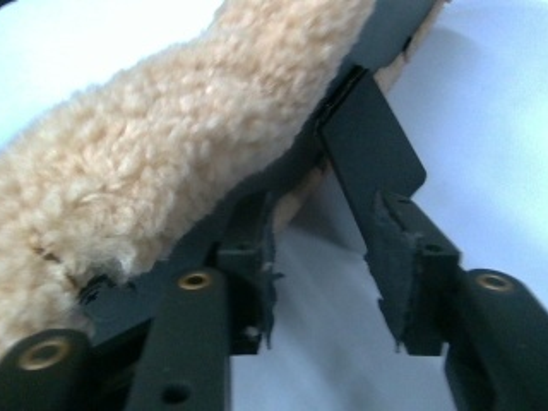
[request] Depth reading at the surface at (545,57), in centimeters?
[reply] 20.5
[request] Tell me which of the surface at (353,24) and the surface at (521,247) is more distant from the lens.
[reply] surface at (521,247)
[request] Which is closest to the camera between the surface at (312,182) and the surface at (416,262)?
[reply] surface at (416,262)
